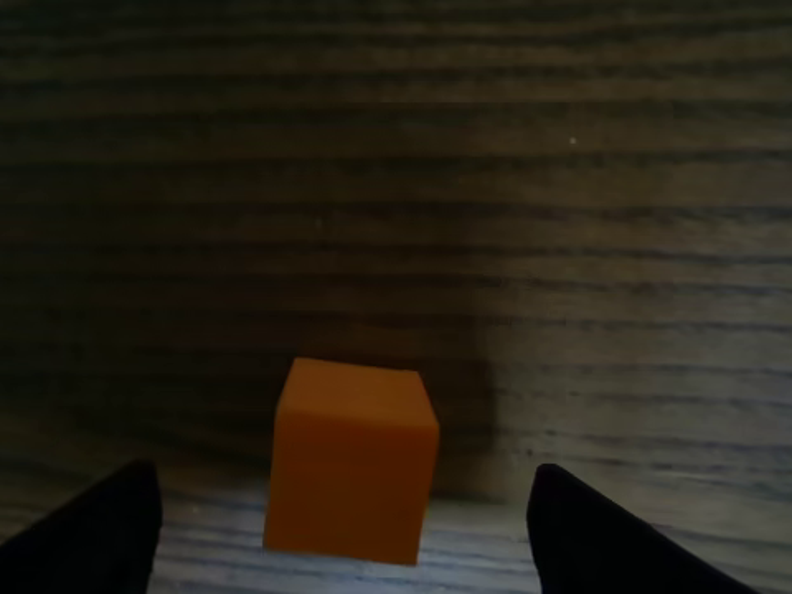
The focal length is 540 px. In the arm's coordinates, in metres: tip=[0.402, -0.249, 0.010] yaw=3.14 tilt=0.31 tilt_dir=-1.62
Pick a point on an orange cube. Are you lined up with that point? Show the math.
Orange cube: at (350, 462)
Where the gripper would land: (340, 495)
Offset right in the image ≈ 0.001 m
Offset up in the image ≈ 0.011 m
Image right, in the arm's axes = (cos(yaw), sin(yaw)) = (cos(3.14), sin(3.14)) = (-1.000, 0.002)
Image up, in the arm's axes = (-sin(yaw), cos(yaw)) = (-0.002, -1.000)
Move = offset right · image right + offset up · image up = 0.001 · (-1.000, 0.002) + 0.011 · (-0.002, -1.000) = (-0.001, -0.011) m
New position = tip + move = (0.402, -0.249) + (-0.001, -0.011) = (0.401, -0.260) m
Length of the move = √((-0.001)² + (-0.011)²) = 0.011 m
Lined up (within 0.02 m)? 0.011 < 0.02, so yes
